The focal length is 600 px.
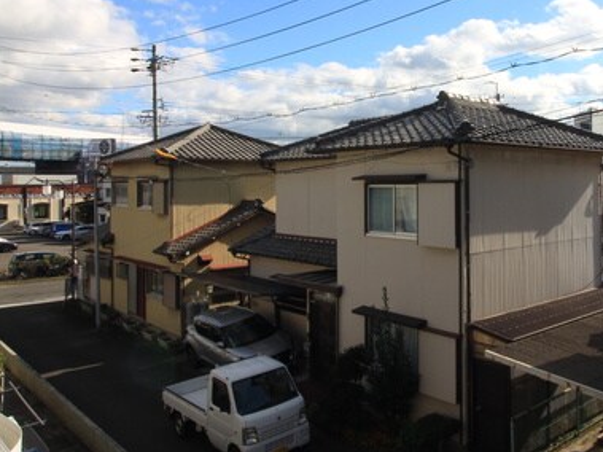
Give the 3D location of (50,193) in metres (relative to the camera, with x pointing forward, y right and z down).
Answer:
(62.67, -23.73, -3.35)

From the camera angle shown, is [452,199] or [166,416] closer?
[452,199]

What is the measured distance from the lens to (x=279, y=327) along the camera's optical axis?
17.5m

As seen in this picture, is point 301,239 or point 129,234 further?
point 129,234

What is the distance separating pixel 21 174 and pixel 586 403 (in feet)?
253

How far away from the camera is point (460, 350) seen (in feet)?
37.1

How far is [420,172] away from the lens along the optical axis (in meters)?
12.0

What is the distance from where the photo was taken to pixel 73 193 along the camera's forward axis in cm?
6245

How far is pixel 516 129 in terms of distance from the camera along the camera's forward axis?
480 inches

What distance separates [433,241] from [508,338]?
2.28 m

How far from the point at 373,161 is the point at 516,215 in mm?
3327

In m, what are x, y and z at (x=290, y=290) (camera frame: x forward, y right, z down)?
(16.31, -0.23, 1.68)

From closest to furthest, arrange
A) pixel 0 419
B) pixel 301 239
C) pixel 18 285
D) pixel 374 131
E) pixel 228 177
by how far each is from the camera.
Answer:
pixel 0 419, pixel 374 131, pixel 301 239, pixel 228 177, pixel 18 285

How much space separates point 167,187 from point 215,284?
4.69 meters

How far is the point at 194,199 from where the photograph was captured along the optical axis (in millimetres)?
21650

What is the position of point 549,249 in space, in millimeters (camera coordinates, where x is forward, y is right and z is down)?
(13072, 5665, 544)

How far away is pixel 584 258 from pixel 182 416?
10.0 meters

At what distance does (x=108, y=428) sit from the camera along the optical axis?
14497 millimetres

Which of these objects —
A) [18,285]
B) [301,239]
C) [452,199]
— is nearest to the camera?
[452,199]

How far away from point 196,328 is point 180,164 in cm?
610

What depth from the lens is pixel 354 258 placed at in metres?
13.8

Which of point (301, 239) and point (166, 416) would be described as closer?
point (166, 416)

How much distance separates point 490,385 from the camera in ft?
35.9
